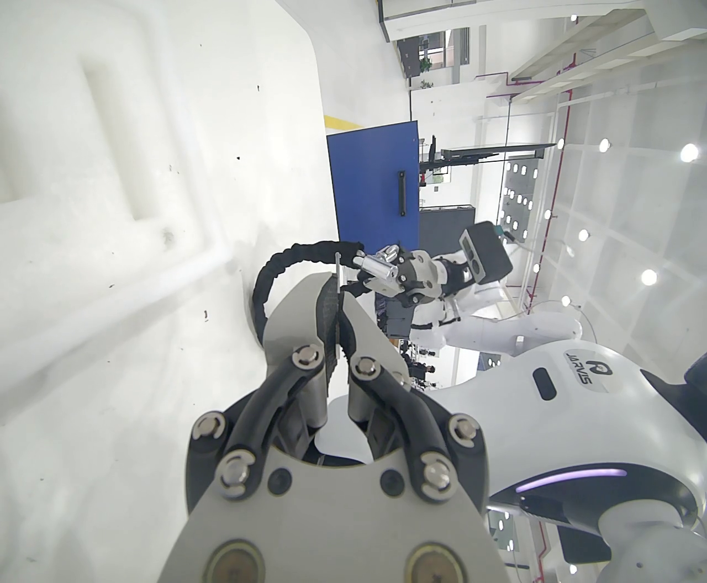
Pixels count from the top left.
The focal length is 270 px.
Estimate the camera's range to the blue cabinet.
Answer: 83.7 cm
